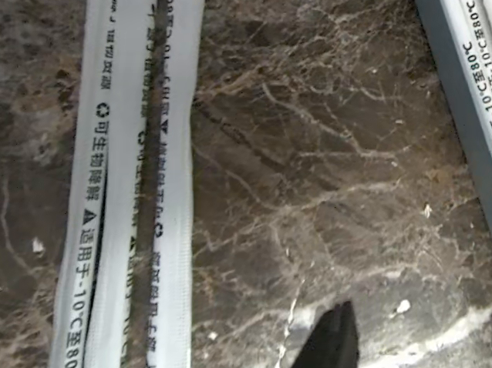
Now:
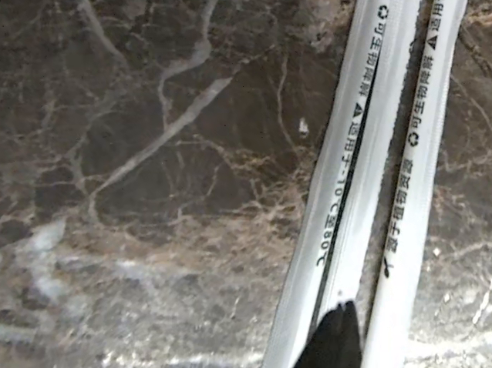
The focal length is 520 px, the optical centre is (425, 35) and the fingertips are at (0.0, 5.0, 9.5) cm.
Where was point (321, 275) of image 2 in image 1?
out of view
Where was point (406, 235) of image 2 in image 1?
[165, 330]
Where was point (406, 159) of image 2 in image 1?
[155, 252]
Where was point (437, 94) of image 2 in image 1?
[178, 178]
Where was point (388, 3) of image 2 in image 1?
[107, 100]
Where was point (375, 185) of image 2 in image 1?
[121, 287]
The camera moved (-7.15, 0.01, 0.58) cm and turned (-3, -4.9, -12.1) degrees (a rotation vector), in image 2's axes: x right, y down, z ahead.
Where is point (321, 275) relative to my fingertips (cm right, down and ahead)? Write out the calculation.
Match in image 1: out of view, so can't triangulate
Depth ≈ 15.1 cm
Right of the camera ≈ -3.0 cm
Down from the camera ≈ 6.6 cm
Offset = (right, down, depth) - fingertips = (-3.0, 6.6, 15.1) - (0.0, 5.0, 9.5) = (-3.0, 1.6, 5.6) cm
Would closing now pinch that exact spot? no
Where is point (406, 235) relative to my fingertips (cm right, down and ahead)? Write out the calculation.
Match in image 1: (165, 330)
Lens distortion: small
Corrected for the turn = (165, 330) rotated by (3, 4.9, 12.1) degrees = (175, 232)
Parallax in x = 175 - 406 = -231 px
Pixels from centre = 175 - 425 = -250 px
Depth = (focal length * move right - pixels from centre * move ahead) / parallax = (520 * (-7.15) - (-250) * 0.58) / (-231) = (-3718 - (-145)) / (-231) = -3573 / (-231) = 15.5 cm
Right of the camera ≈ -0.6 cm
Down from the camera ≈ 5.6 cm
Offset = (right, down, depth) - fingertips = (-0.6, 5.6, 15.5) - (0.0, 5.0, 9.5) = (-0.6, 0.6, 6.0) cm
Would closing now pinch that exact spot? no
